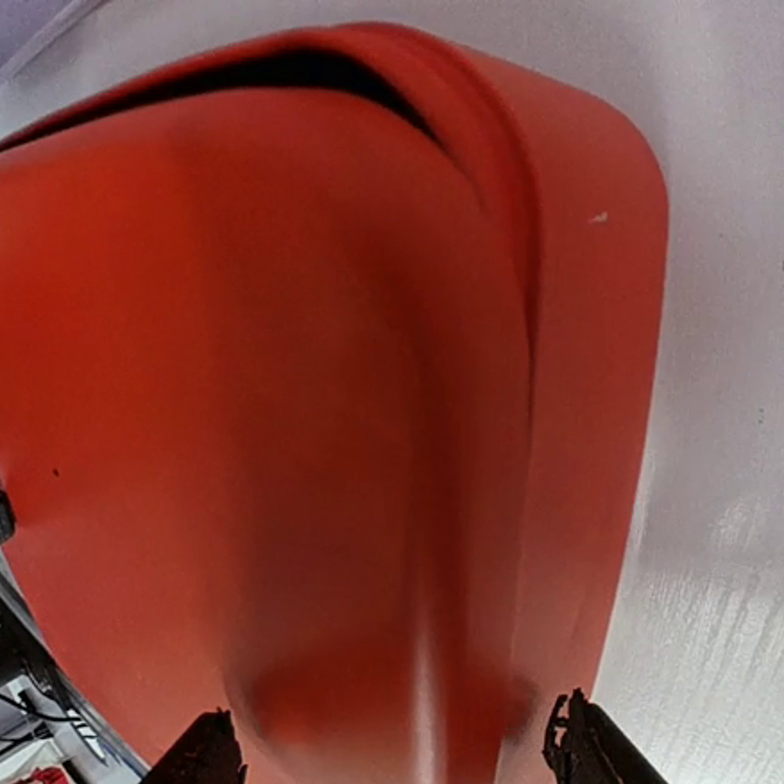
[INFO] TCP approach offset of the pale lilac tray @ (6, 34): 192 mm
[INFO] finger alignment to the pale lilac tray @ (6, 34): Left by 170 mm and up by 158 mm
